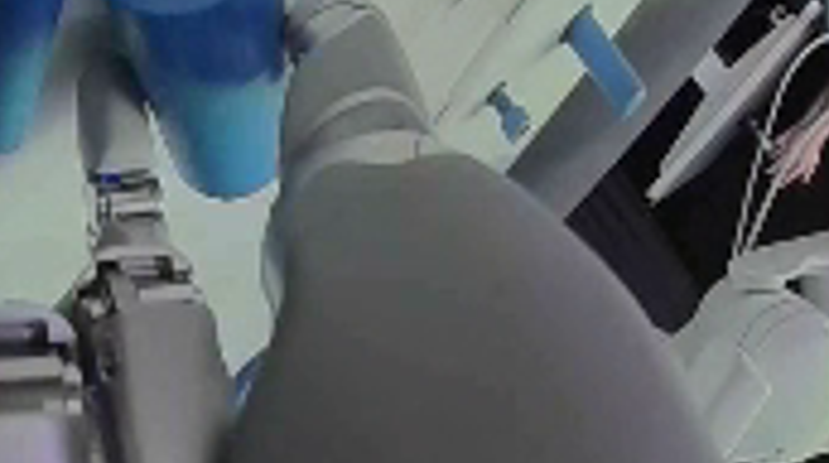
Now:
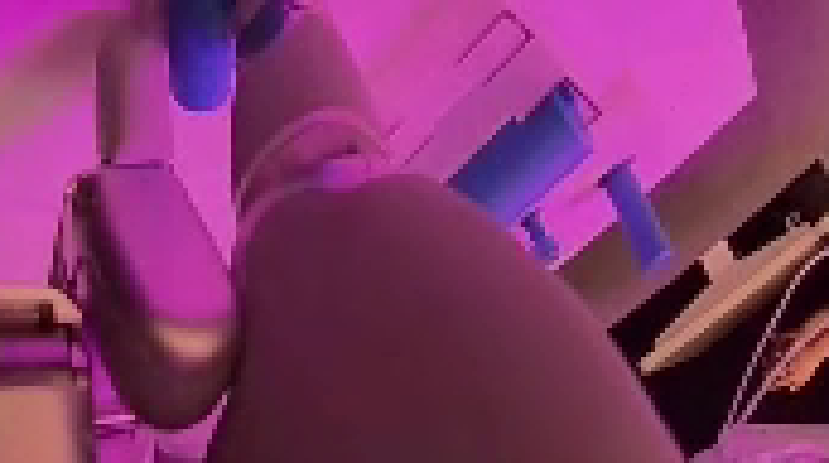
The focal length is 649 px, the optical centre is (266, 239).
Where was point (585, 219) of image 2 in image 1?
[552, 78]
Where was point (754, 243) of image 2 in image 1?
[741, 46]
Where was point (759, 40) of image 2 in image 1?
out of view
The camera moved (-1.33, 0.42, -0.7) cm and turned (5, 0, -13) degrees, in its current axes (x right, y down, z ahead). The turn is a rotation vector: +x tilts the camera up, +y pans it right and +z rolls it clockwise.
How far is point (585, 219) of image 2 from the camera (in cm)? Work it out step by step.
Match in image 1: (552, 78)
Lens distortion: too large to triangulate
Depth by eye ~ 32.8 cm
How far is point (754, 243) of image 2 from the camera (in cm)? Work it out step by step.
Match in image 1: (741, 46)
Lens distortion: too large to triangulate
Depth by eye ~ 144.9 cm
